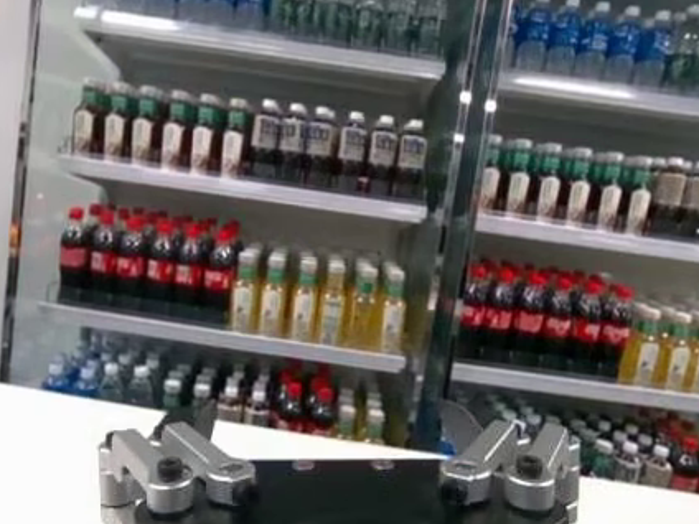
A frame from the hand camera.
Operator: Compared with pixel (638, 294), is pixel (147, 391) closer to the camera? Yes or no?
Robot: yes
Operator: how far pixel (147, 391) from pixel (40, 139)
A rough figure will do. Spell it out.
Robot: sixty-five centimetres
Operator: What's the z-distance of pixel (210, 66) from the camera? A rough figure will do. Spell it out.
Robot: one hundred forty-nine centimetres
Operator: Could you estimate how far pixel (40, 139) is from the camera? A rough figure will do. Spell it out.
Robot: one hundred twenty centimetres
Operator: What distance separates pixel (337, 422) from the camera? A rough figure will do. Spell it out.
Robot: one hundred thirty-three centimetres
